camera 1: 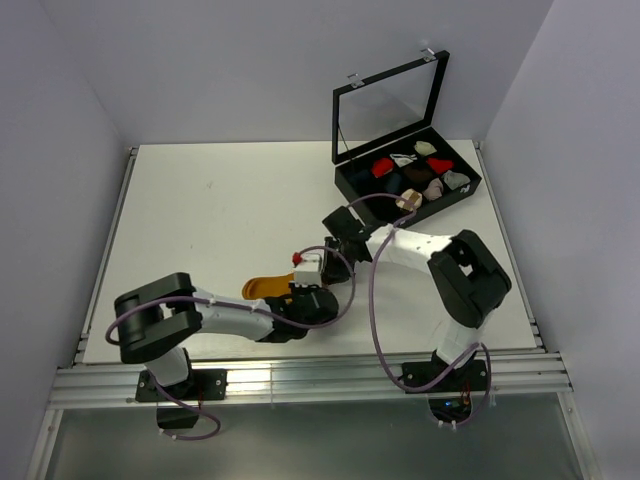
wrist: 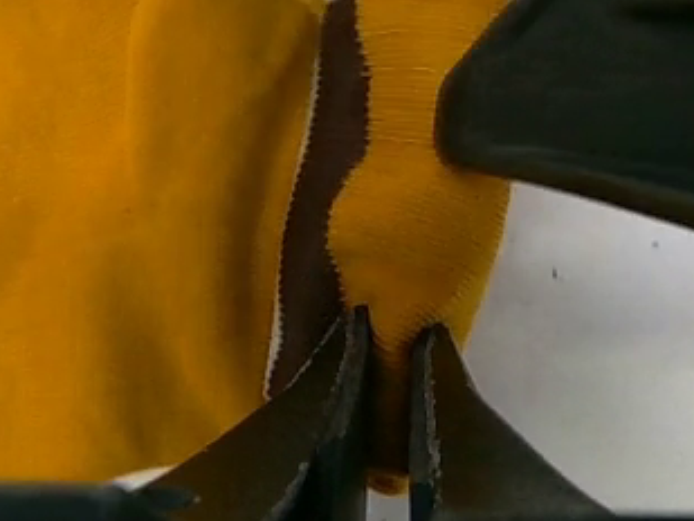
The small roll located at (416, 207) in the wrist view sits 13.7 cm from the camera.
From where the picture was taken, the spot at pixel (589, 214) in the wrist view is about 17.9 cm away.
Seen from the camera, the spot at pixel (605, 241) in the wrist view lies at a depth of 18.0 cm.
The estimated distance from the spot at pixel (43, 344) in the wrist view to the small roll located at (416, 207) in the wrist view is 6.7 cm.
